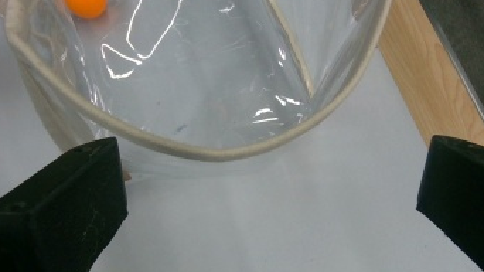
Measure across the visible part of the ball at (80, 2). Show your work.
Actual span ≈ 4.1 cm
Endpoints: (64, 2), (106, 2)
Apparent span = 106 - 64 = 42 px
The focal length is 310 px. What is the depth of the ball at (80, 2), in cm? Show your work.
Depth = focal length × actual span / apparent span = 310 × 4.1 / 42 = 30.3 cm
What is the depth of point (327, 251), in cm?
30.6
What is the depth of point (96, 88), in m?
0.323
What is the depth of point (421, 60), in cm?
38.8
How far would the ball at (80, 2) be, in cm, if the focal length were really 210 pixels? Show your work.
Depth = focal length × actual span / apparent span = 210 × 4.1 / 42 = 20.5 cm
